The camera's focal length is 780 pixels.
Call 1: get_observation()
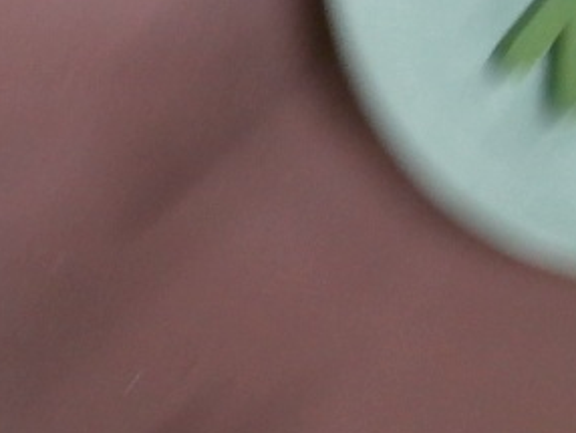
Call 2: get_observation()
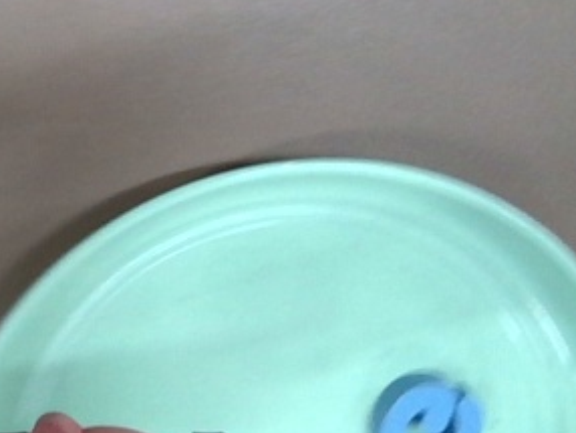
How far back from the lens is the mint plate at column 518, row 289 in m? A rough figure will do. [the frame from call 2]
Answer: 0.23
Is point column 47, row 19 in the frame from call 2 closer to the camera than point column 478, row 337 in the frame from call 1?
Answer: yep
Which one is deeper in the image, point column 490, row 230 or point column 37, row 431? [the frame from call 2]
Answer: point column 490, row 230
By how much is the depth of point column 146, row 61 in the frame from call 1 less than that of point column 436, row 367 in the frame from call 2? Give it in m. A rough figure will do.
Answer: 0.03
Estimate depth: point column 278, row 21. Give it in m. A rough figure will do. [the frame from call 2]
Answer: 0.21
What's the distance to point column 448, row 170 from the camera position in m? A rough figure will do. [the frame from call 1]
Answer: 0.21
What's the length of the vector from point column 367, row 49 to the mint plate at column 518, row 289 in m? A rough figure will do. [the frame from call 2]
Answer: 0.08
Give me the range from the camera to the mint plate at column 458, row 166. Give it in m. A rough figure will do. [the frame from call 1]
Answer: 0.21
